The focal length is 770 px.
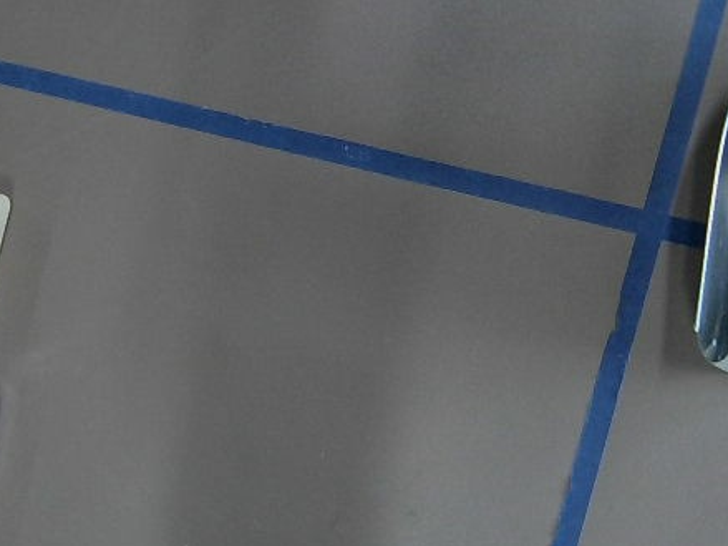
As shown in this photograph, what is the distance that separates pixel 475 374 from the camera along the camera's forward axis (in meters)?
0.318

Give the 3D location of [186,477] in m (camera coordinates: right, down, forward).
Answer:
(-0.077, 0.088, 0.328)

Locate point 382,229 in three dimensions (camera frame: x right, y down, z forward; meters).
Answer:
(0.007, -0.018, 0.320)

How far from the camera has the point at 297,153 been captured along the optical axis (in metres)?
0.322

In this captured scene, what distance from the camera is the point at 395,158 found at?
12.56 inches

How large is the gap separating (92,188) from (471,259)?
0.543 ft

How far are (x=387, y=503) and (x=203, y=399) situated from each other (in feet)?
0.295

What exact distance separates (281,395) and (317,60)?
0.465 feet

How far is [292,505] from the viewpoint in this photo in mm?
324

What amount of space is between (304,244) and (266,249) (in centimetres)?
1.6

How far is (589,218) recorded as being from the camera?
31.3 cm

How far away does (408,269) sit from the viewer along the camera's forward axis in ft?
1.048

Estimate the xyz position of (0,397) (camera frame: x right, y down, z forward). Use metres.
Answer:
(-0.161, 0.055, 0.333)

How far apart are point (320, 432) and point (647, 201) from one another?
0.163 m

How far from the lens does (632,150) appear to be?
312 millimetres

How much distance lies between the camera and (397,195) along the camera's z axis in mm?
319

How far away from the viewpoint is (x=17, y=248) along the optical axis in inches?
13.05

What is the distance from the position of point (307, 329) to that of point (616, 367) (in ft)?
0.416
